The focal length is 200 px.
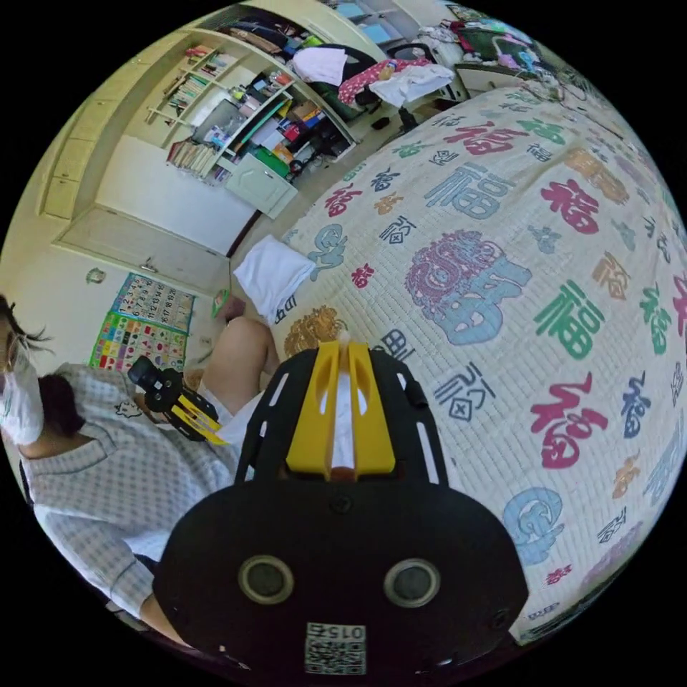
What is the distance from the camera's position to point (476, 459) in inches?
7.61

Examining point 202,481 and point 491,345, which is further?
point 202,481

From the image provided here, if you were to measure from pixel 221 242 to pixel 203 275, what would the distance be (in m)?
0.58

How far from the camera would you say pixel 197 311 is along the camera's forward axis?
1433 millimetres

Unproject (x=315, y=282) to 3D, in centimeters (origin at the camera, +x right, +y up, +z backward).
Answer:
(-6.5, 14.7, -42.8)

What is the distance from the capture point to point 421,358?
26.5cm

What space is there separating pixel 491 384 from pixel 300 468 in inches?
9.45

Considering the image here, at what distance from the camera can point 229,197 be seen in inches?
61.34

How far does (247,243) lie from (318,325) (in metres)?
2.27

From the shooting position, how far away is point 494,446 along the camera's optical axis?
18.4 centimetres

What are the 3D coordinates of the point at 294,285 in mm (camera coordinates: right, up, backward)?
(-118, 149, -449)

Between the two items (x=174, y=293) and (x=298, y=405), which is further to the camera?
(x=174, y=293)

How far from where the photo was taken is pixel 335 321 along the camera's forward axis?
0.37 m

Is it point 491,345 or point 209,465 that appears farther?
point 209,465

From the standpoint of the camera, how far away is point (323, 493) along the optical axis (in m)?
0.05

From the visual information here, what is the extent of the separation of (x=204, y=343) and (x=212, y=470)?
132.5 centimetres

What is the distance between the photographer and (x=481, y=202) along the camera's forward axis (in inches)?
9.26

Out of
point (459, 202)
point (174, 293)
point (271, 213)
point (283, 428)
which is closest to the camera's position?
point (283, 428)

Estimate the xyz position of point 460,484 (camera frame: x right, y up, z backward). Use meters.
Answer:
(0.146, -0.170, -0.196)

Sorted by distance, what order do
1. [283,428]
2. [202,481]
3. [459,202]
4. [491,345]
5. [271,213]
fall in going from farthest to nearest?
[271,213]
[202,481]
[459,202]
[491,345]
[283,428]

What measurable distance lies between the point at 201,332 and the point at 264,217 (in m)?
1.45

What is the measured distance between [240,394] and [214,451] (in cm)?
15.6

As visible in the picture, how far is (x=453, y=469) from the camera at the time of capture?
0.667ft
